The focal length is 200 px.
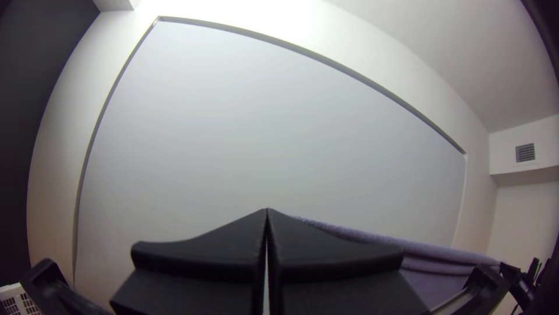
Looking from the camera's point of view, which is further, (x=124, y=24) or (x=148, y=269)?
(x=124, y=24)

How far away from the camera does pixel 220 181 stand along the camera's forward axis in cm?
50.6

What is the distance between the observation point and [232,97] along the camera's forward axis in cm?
52.4

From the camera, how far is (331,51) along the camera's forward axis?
559mm

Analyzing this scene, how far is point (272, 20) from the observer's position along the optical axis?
0.553 meters

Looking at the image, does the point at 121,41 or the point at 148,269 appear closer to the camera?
the point at 148,269

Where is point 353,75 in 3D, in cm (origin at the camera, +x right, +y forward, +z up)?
(28.2, 55.5, 27.3)

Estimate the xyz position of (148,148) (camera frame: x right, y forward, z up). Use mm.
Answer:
(-329, 499, 37)

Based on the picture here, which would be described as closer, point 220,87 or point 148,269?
point 148,269

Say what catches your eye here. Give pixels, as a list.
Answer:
- shirt [443, 253]

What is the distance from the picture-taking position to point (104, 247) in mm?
469

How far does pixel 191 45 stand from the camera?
53.0cm

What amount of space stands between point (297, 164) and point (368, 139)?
0.765 ft

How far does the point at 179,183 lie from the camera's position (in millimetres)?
499

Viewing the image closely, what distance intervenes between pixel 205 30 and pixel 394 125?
0.694m

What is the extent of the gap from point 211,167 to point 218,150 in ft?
0.157

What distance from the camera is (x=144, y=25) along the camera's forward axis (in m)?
0.519

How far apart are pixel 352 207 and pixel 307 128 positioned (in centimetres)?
25.6
